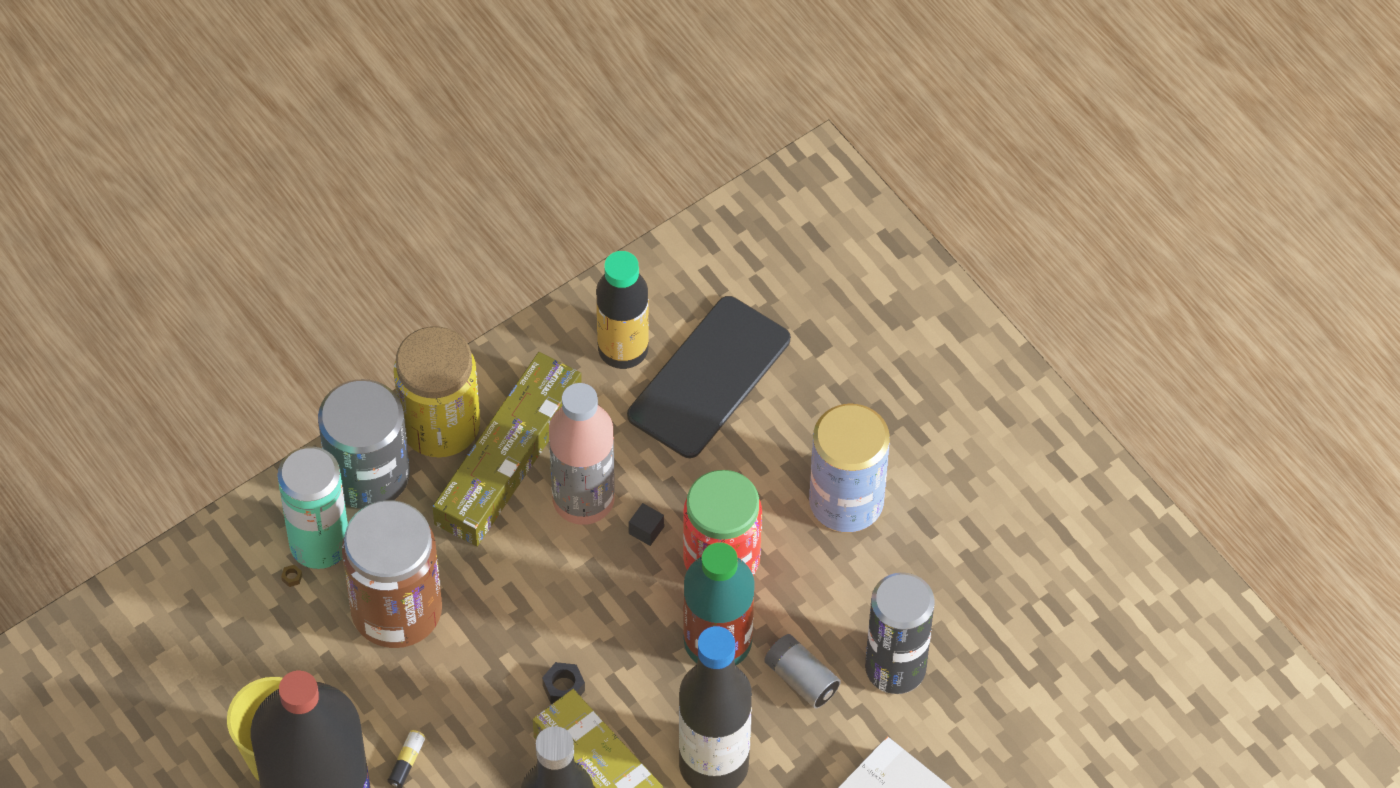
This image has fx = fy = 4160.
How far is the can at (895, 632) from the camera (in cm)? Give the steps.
Physical span ≈ 5.3 cm
Edges: (868, 630), (930, 636)
Apparent span = √((930 - 868)² + (636 - 630)²) = 62 px
Distance from the camera = focal length · physical span / apparent span = 4160 · 5.3 / 62 = 355.6 cm
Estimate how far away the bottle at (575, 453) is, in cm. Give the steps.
Physical span ≈ 5.4 cm
Edges: (550, 454), (613, 453)
Apparent span = √((613 - 550)² + (454 - 453)²) = 63 px
Distance from the camera = focal length · physical span / apparent span = 4160 · 5.4 / 63 = 356.6 cm
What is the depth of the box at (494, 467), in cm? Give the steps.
Physical span ≈ 18.7 cm
Edges: (451, 532), (564, 364)
Apparent span = √((564 - 451)² + (532 - 364)²) = 202 px
Distance from the camera = focal length · physical span / apparent span = 4160 · 18.7 / 202 = 385.1 cm
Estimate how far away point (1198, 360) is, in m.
4.814
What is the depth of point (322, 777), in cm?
328.9
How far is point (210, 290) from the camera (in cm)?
485.3
